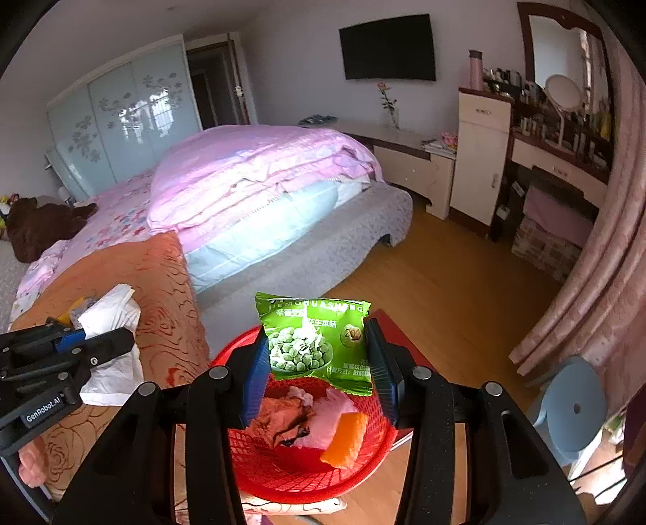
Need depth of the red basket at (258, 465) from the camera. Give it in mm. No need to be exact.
223 millimeters
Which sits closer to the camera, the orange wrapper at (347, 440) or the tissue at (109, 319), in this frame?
the tissue
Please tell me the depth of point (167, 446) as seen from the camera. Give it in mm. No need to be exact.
50 millimeters
